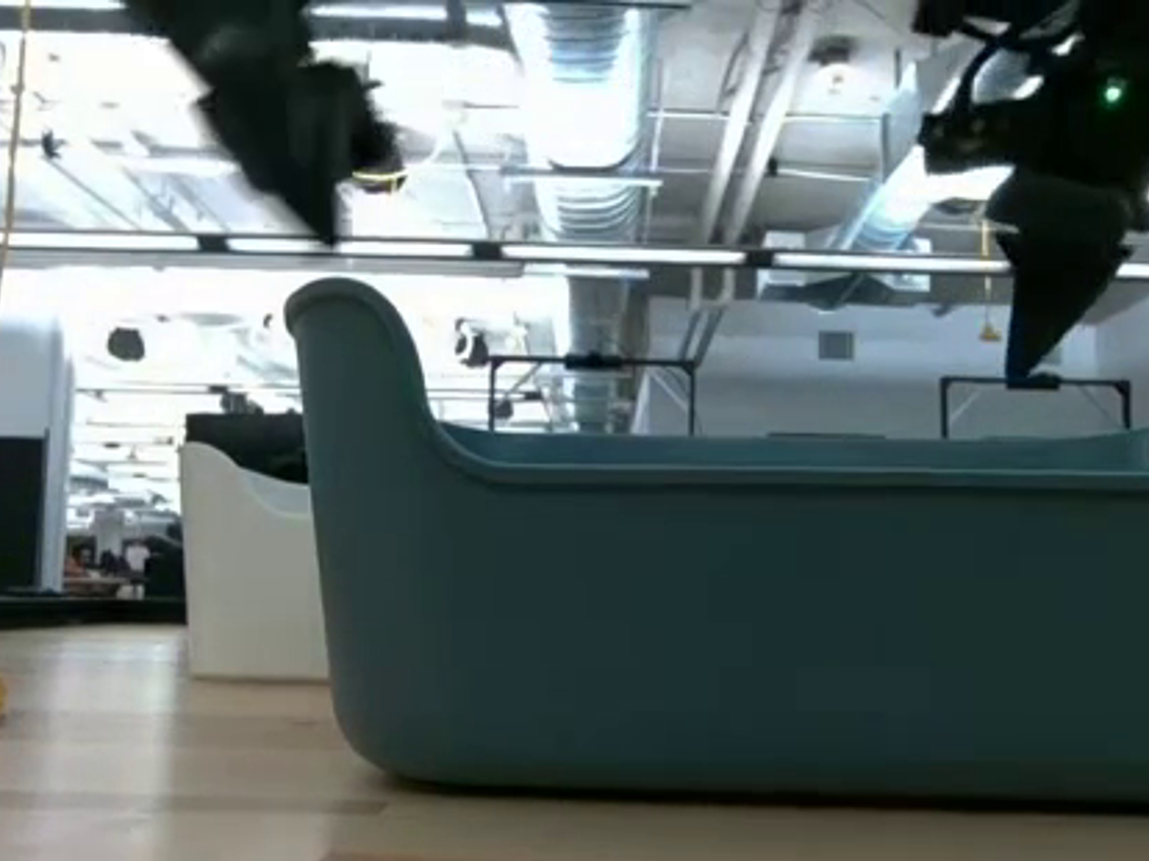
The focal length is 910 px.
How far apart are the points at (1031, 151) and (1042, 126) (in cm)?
1.1
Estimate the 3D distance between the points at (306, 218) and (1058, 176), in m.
0.296
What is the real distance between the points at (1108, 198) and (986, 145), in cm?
8.4
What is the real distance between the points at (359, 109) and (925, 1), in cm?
26.2
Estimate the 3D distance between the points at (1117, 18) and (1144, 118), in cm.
4.4
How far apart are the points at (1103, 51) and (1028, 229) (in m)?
0.098
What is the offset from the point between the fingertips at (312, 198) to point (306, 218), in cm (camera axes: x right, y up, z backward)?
-0.8, 0.0, -1.8
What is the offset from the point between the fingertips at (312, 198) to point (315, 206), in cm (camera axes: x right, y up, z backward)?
-0.5, 0.4, -1.9
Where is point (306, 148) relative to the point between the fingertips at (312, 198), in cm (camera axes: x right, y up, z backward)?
0.5, 0.7, 1.9
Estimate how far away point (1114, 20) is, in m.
0.396
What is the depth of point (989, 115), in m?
0.424
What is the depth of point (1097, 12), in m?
0.402
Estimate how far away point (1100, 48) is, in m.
0.402
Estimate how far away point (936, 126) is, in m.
0.431
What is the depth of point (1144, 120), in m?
0.404
